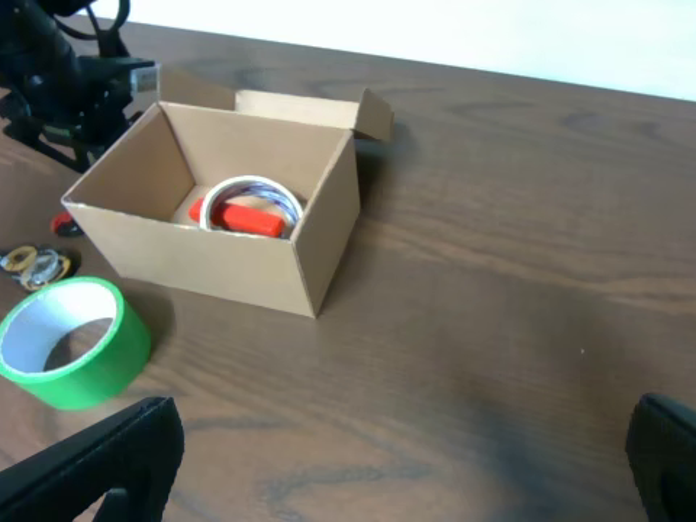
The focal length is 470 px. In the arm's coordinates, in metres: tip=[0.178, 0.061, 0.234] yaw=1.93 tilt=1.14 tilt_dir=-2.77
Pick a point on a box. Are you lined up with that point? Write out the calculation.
Box: at (218, 132)
Where the gripper would land if it went straight down: below the image
Error right in the image ≈ -0.179 m
Error up in the image ≈ 0.343 m
Image right, in the arm's axes = (cos(yaw), sin(yaw)) = (cos(1.93), sin(1.93)) = (-0.352, 0.936)
Image up, in the arm's axes = (-sin(yaw), cos(yaw)) = (-0.936, -0.352)
Move = error right × image right + error up × image up = -0.179 × (-0.352, 0.936) + 0.343 × (-0.936, -0.352) = (-0.258, -0.288) m
New position = tip + move = (0.178, 0.061) + (-0.258, -0.288) = (-0.080, -0.227) m
Length of the move = √((-0.258)² + (-0.288)²) = 0.387 m
Lined up (within 0.02 m)? 0.387 ≥ 0.02, so no
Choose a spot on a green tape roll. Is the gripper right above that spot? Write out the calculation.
Green tape roll: at (81, 299)
Where the gripper would land if it went straight down: below the image
Error right in the image ≈ -0.264 m
Error up in the image ≈ 0.184 m
Image right, in the arm's axes = (cos(yaw), sin(yaw)) = (cos(1.93), sin(1.93)) = (-0.352, 0.936)
Image up, in the arm's axes = (-sin(yaw), cos(yaw)) = (-0.936, -0.352)
Move = error right × image right + error up × image up = -0.264 × (-0.352, 0.936) + 0.184 × (-0.936, -0.352) = (-0.079, -0.312) m
New position = tip + move = (0.178, 0.061) + (-0.079, -0.312) = (0.099, -0.251) m
Length of the move = √((-0.079)² + (-0.312)²) = 0.322 m
Lined up (within 0.02 m)? 0.322 ≥ 0.02, so no
